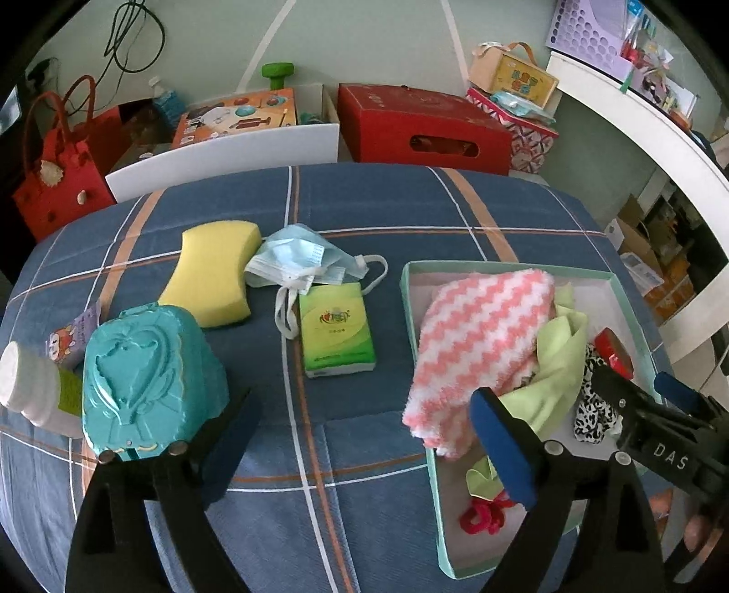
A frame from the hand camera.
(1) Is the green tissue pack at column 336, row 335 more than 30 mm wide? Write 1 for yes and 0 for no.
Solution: 1
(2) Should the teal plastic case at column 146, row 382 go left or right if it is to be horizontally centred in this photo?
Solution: Right.
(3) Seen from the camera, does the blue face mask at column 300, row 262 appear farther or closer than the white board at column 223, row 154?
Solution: Closer.
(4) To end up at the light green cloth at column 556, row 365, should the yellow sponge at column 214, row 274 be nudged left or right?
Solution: Right.
